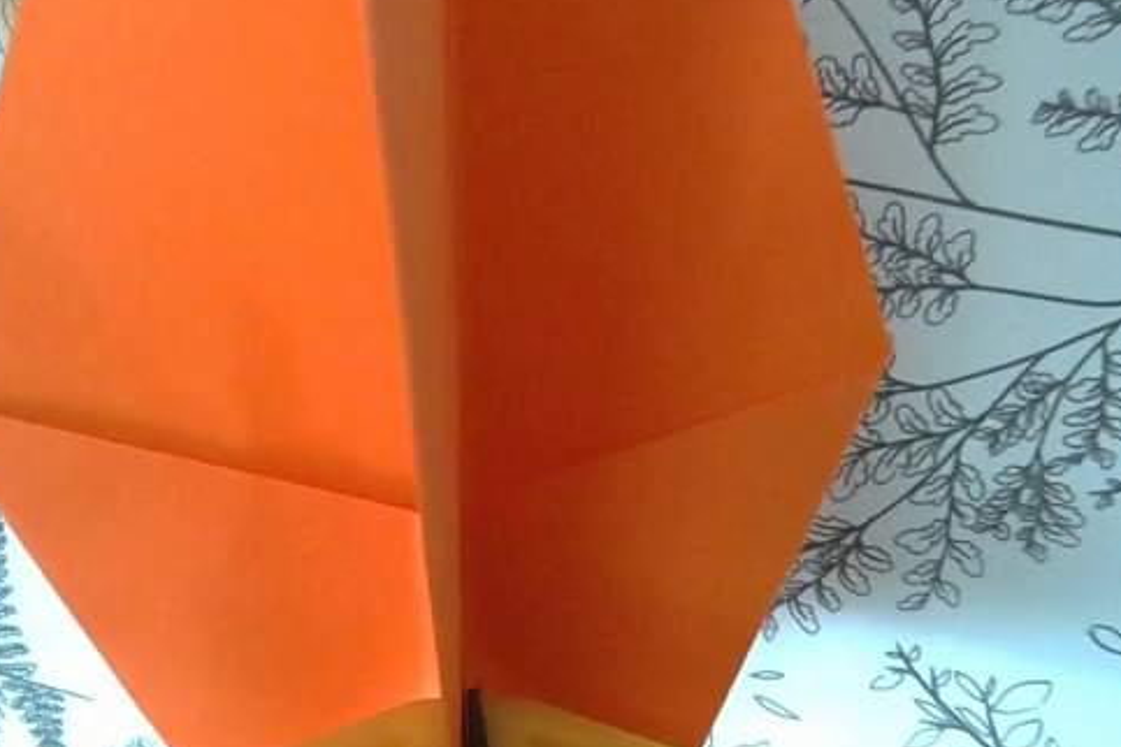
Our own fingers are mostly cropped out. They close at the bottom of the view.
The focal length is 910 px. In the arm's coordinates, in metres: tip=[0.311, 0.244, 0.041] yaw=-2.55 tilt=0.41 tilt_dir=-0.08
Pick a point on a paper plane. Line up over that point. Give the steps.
Paper plane: at (217, 274)
Going straight down, the gripper lands at: (536, 618)
Gap right in the image: about -0.020 m
Gap up in the image: about 0.048 m
Image right, in the arm's axes = (cos(yaw), sin(yaw)) = (cos(-2.55), sin(-2.55)) = (-0.830, -0.558)
Image up, in the arm's axes = (-sin(yaw), cos(yaw)) = (0.558, -0.830)
Move = gap right * image right + gap up * image up = -0.020 * (-0.830, -0.558) + 0.048 * (0.558, -0.830) = (0.043, -0.029) m
Goal = tip + move = (0.311, 0.244) + (0.043, -0.029) = (0.354, 0.215) m
Length of the move = sqrt(0.043^2 + (-0.029)^2) = 0.052 m
Lined up already (within 0.02 m)? 0.052 >= 0.02, so no
